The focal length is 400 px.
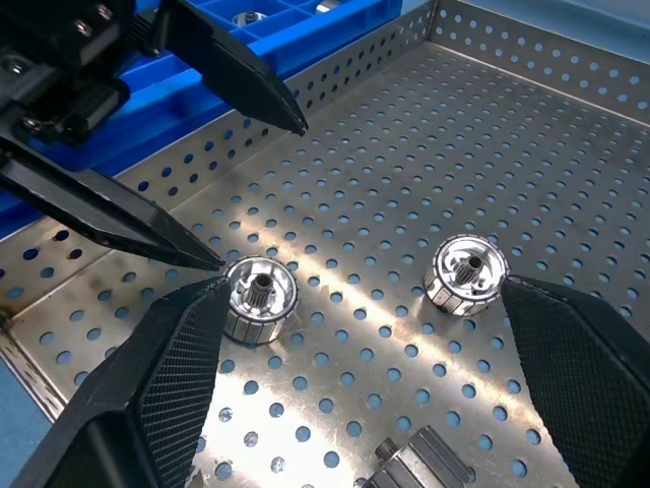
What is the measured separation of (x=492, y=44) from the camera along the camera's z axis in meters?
0.394

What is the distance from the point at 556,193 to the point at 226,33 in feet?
0.818

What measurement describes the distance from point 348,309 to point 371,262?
38mm

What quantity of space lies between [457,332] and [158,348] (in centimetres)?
18.3

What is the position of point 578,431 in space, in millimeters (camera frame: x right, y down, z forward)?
(46, 34, 71)

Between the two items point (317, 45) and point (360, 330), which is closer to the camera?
point (360, 330)

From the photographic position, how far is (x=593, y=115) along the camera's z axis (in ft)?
1.192

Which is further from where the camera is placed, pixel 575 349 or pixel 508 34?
pixel 508 34

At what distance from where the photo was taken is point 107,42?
13.6 centimetres

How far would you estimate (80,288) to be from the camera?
8.42 inches

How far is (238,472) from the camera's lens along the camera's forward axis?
0.554 feet

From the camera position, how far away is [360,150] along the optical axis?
0.309 metres

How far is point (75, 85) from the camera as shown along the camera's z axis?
139 mm

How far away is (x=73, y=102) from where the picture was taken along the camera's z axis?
0.138 meters

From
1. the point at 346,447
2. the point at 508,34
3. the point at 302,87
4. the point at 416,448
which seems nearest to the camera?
the point at 416,448

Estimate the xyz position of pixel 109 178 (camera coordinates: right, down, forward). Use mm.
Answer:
(-70, -21, 133)

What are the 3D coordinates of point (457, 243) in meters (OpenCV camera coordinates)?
(0.075, 0.000, 0.218)

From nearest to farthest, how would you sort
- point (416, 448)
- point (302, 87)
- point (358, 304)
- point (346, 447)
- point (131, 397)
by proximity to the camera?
point (131, 397) → point (416, 448) → point (346, 447) → point (358, 304) → point (302, 87)

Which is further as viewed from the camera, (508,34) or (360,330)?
(508,34)

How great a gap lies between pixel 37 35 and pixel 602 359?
16.1 centimetres

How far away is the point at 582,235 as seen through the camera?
0.267 metres

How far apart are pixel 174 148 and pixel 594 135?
34.4 centimetres

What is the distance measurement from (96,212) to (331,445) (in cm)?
13.5
